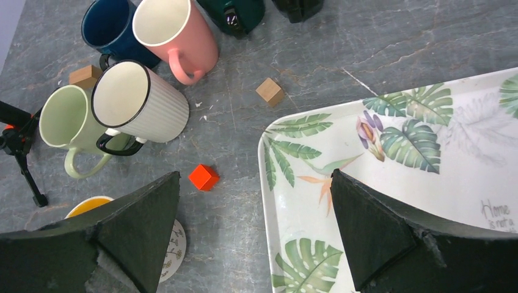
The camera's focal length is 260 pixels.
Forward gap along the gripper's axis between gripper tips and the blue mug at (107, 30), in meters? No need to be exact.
Approx. 0.32 m
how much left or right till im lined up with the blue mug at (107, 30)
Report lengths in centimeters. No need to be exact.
23 cm to the left
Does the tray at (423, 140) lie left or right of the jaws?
Right
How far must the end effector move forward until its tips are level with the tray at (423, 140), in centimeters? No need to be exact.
Approx. 11 cm
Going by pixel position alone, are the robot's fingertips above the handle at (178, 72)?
No
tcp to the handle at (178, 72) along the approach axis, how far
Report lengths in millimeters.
Approx. 185 mm
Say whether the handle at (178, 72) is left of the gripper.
Yes
